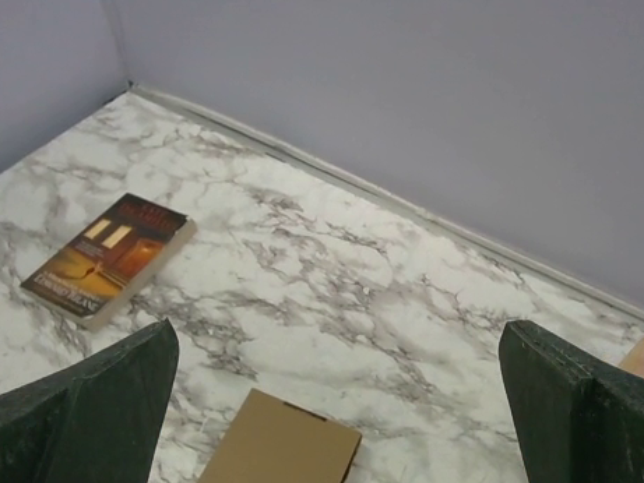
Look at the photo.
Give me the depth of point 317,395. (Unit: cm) 63.0
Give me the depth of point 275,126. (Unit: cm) 90.6
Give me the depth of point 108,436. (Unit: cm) 10.8
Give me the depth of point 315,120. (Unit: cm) 84.3
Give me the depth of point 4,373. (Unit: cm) 66.0
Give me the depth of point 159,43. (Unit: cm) 94.2
